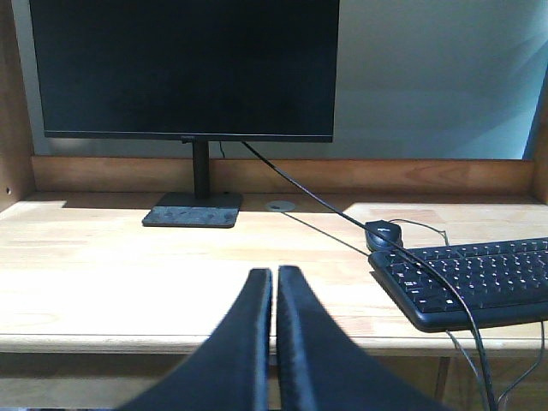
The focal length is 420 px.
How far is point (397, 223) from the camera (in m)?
0.828
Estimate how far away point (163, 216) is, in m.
0.821
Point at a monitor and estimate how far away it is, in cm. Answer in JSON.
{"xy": [184, 64], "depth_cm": 76.5}
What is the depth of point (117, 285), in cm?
59.7
